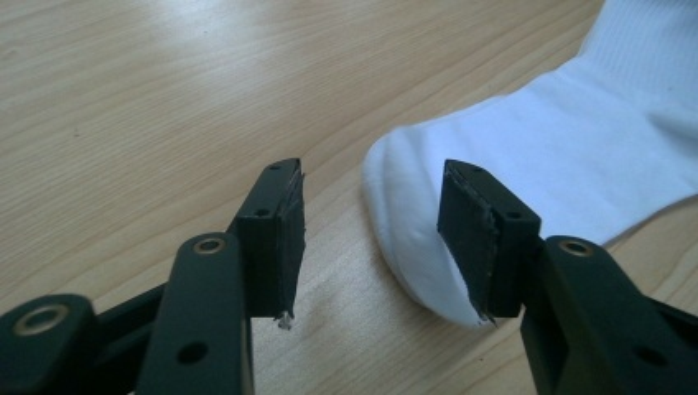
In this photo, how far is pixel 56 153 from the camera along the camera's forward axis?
7.02 inches

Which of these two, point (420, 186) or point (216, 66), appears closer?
point (420, 186)

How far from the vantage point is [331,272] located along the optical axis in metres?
0.147

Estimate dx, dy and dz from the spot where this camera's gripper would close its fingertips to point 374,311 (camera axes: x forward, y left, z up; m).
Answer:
(0.028, 0.000, -0.043)

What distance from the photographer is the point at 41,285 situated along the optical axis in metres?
0.145

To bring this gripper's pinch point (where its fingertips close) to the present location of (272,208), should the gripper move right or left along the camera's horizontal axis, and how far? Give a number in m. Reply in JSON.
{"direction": "left", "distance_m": 0.028}

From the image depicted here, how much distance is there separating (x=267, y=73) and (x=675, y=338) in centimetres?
20.3

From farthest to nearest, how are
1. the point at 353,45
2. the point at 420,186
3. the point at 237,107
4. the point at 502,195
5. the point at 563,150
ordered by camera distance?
1. the point at 353,45
2. the point at 237,107
3. the point at 563,150
4. the point at 420,186
5. the point at 502,195

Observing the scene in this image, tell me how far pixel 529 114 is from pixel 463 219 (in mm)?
120

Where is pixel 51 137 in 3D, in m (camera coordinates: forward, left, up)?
(0.183, 0.154, 0.031)

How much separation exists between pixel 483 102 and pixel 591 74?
0.066m

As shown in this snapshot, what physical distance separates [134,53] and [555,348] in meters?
0.254

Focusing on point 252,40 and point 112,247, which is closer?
point 112,247

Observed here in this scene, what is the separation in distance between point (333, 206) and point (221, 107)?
87 mm

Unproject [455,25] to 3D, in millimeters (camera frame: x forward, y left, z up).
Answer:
(226, -67, 110)

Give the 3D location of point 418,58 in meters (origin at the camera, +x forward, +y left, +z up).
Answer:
(0.211, -0.041, 0.082)

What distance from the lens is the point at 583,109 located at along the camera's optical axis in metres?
0.186

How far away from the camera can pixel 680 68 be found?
7.63 inches

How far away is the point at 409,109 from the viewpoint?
0.191 m

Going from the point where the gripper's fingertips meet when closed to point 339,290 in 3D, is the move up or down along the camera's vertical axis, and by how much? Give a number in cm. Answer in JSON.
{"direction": "down", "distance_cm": 3.5}

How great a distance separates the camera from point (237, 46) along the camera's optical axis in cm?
21.8

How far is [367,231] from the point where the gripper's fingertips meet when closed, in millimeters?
46

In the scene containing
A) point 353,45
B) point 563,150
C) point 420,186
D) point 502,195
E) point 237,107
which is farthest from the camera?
point 353,45

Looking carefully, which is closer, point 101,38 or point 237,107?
point 237,107

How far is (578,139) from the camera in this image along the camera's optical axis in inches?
6.91

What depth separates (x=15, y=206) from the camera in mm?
164

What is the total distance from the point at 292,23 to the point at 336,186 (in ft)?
0.416
